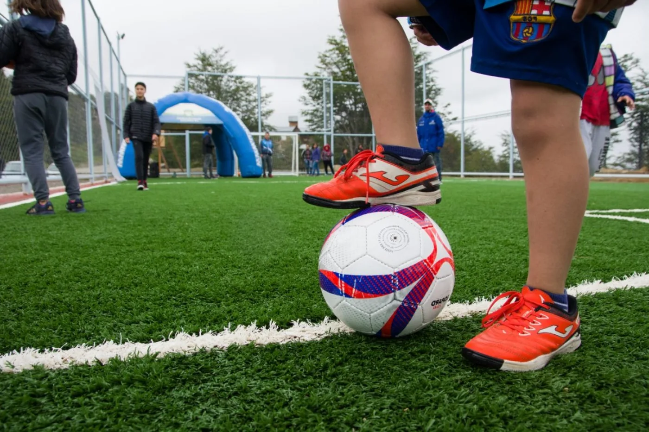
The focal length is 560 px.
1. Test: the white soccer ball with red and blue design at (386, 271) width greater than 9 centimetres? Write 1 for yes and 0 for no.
1
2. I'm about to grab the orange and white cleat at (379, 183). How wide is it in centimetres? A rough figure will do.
Looks like 9 centimetres.
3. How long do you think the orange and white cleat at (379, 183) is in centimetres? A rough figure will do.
About 22 centimetres, I think.
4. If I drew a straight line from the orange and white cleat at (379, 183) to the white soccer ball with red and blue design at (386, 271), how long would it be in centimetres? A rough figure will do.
Somewhere around 15 centimetres.
